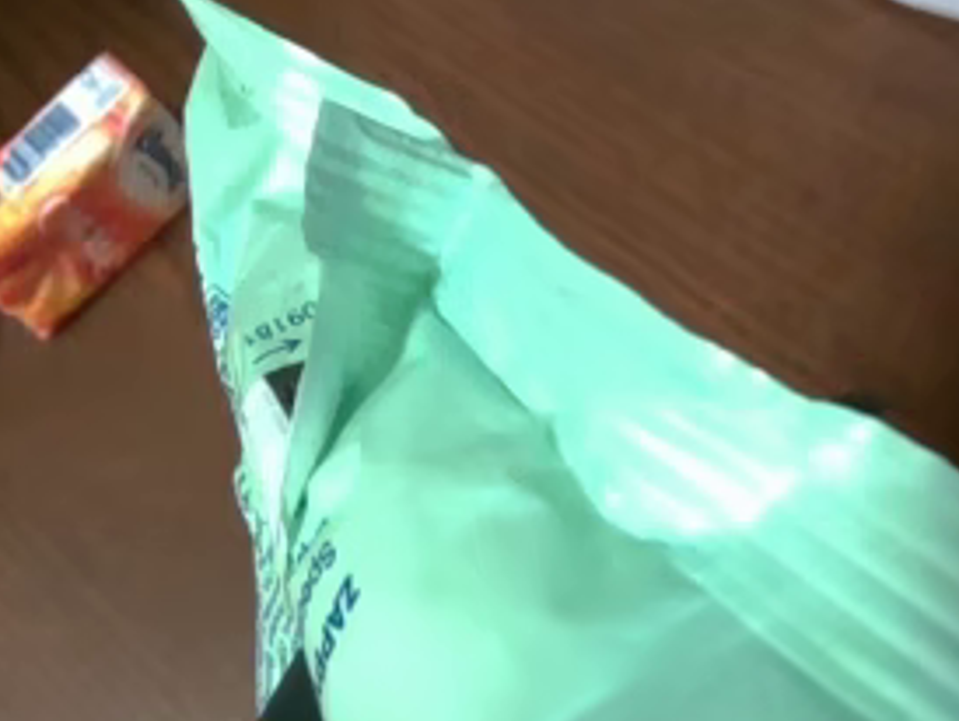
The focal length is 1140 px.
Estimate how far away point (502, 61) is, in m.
0.36
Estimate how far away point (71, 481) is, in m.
0.33
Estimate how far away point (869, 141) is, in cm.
32.6
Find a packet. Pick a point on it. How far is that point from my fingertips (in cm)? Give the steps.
Where the fingertips would meet: pixel (459, 668), depth ≈ 9.5 cm
Packet: pixel (33, 236), depth ≈ 31.3 cm
Ahead = object depth - fingertip depth = 31.3 - 9.5 = 21.8 cm
Right of the fingertips ≈ -11.8 cm
Down from the fingertips ≈ -3.9 cm
Straight-line distance = √(ahead² + right² + down²) = √(21.8² + (-11.8)² + (-3.9)²) = 25.1 cm
